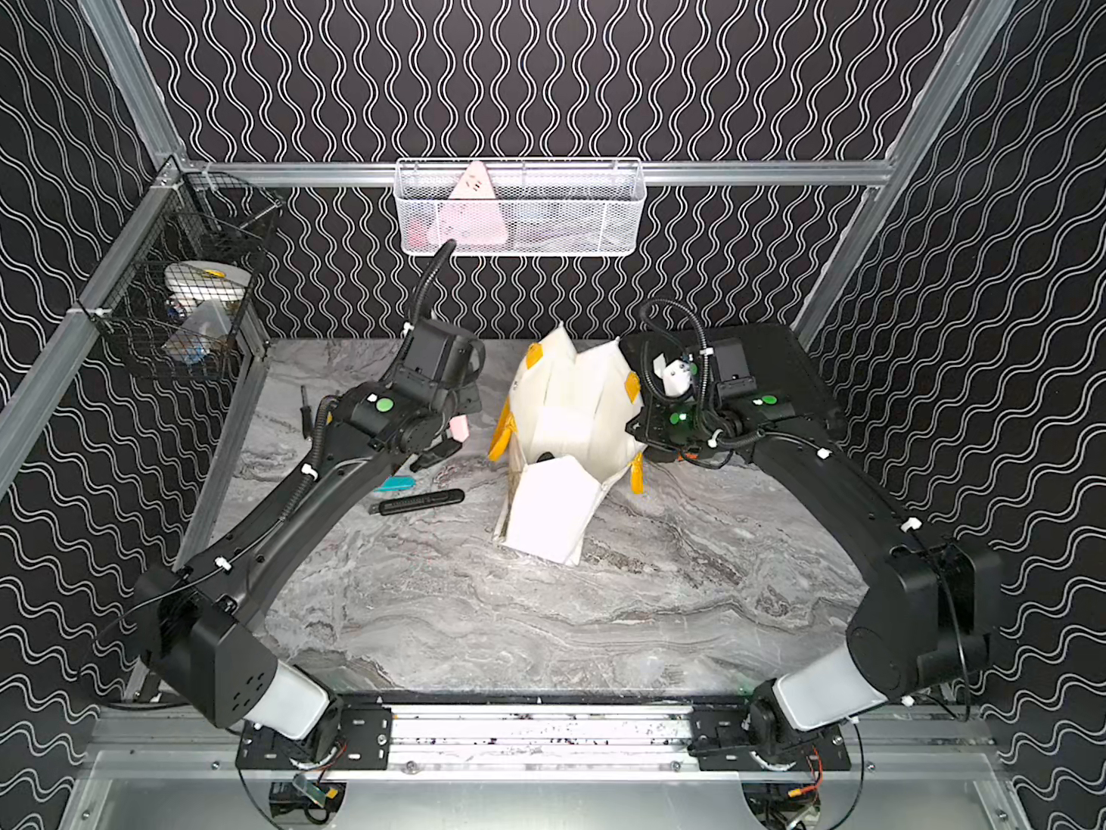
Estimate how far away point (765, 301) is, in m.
1.189
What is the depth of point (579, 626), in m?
0.858
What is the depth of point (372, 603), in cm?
88.0
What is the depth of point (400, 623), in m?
0.867
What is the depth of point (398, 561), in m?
0.925
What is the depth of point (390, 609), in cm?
87.7
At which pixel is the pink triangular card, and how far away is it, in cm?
(465, 216), 88.1 cm
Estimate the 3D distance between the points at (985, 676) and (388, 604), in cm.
84.7
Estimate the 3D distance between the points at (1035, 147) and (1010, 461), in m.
0.396
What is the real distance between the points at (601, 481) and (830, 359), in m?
0.700
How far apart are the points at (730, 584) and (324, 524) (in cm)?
68.8
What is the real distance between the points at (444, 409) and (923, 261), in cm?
82.3
